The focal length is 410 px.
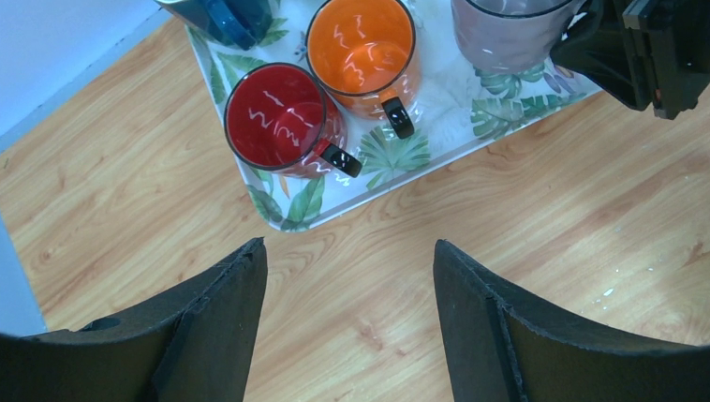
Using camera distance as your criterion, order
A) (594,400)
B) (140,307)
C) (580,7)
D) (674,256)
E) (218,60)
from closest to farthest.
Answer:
1. (594,400)
2. (140,307)
3. (580,7)
4. (674,256)
5. (218,60)

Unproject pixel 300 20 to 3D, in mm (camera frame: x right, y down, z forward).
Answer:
(-57, -189, 420)

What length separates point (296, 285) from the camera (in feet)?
1.315

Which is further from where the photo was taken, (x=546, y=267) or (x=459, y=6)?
(x=546, y=267)

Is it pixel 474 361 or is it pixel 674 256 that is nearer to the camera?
pixel 474 361

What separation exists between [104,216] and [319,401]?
31.4 centimetres

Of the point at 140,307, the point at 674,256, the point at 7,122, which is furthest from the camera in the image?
the point at 7,122

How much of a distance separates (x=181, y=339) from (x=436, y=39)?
37.8cm

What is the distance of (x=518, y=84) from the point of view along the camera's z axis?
36.8 centimetres

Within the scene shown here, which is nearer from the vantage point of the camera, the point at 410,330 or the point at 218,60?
the point at 410,330

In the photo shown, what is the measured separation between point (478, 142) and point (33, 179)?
20.37 inches

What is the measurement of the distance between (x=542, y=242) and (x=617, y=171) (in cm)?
8.8

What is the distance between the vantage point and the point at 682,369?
42 millimetres

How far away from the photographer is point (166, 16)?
475 millimetres

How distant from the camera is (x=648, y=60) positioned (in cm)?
21.0

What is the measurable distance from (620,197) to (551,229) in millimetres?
63

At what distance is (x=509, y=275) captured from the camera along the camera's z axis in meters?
0.360

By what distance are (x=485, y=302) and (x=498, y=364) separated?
0.013 m

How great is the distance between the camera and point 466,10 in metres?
0.262

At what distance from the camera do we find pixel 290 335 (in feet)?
1.303

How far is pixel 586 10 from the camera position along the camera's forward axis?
0.822 ft

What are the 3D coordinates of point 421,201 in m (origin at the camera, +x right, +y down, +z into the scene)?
(0.062, 0.000, 0.383)

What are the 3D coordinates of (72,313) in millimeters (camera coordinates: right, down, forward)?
(-320, 127, 453)
